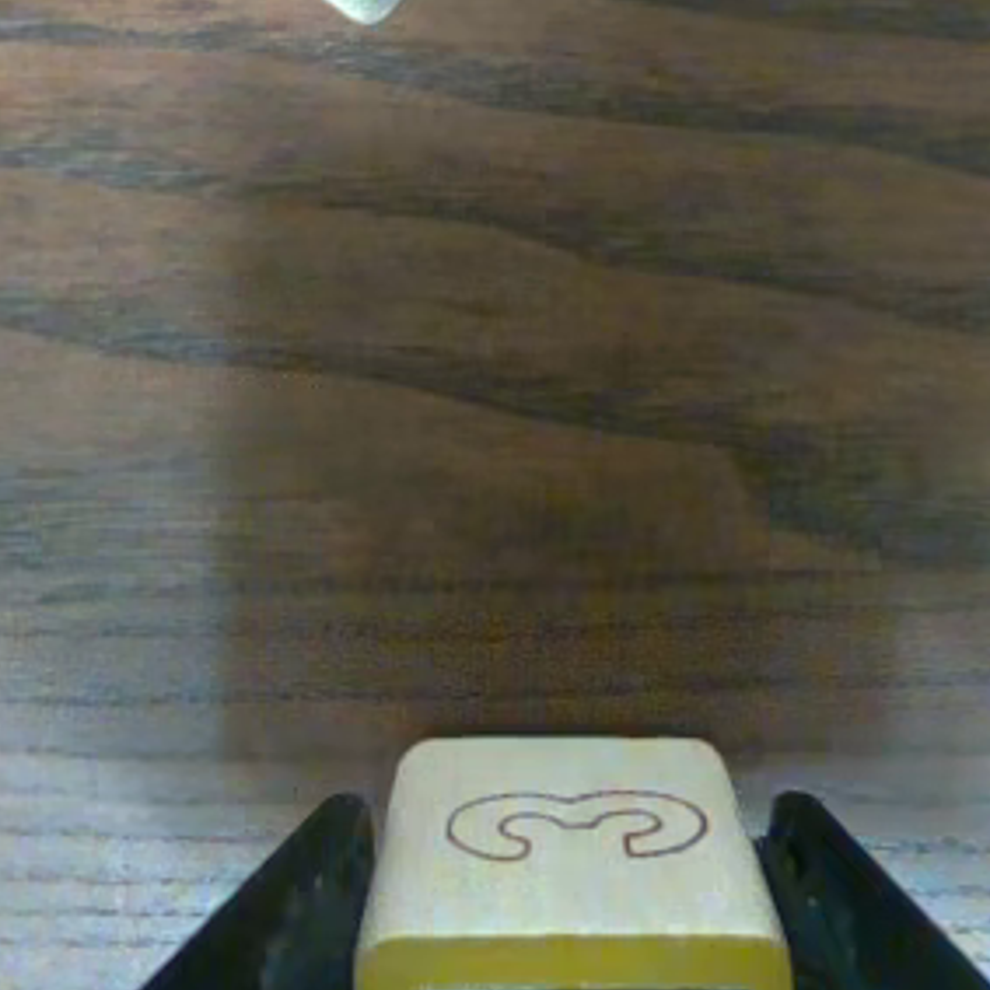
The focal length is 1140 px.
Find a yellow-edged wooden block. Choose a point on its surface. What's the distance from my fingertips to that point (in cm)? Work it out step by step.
Where the fingertips would meet: at (542, 862), depth ~ 9.5 cm
Yellow-edged wooden block: at (571, 949), depth ~ 7.2 cm
Forward = object depth - fingertip depth = 7.2 - 9.5 = -2.3 cm
Right of the fingertips ~ 0.2 cm
Down from the fingertips ~ -0.3 cm
Distance = sqrt(forward**2 + right**2 + down**2) = sqrt((-2.3)**2 + 0.2**2 + (-0.3)**2) = 2.3 cm
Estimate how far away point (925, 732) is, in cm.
10.6
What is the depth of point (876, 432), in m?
0.103
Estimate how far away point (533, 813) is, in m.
0.087
